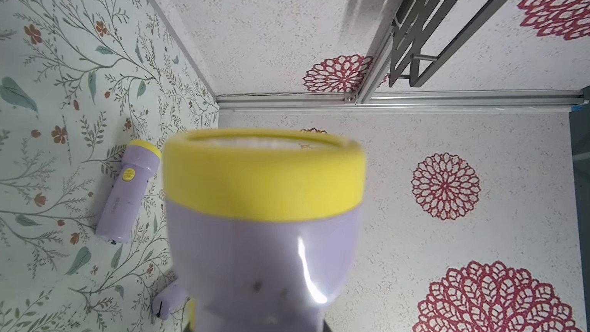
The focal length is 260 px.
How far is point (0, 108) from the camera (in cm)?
19.4
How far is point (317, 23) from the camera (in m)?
0.472
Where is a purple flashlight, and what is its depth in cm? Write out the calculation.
Position in the image: (142, 157)
Endpoints: (108, 239), (148, 142)
Apparent size = sqrt((148 - 108)^2 + (239 - 142)^2) = 105 px
Actual size ≈ 11.7 cm
Distance = focal length * actual size / apparent size = 260 * 11.7 / 105 = 29.0 cm
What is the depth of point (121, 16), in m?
0.316
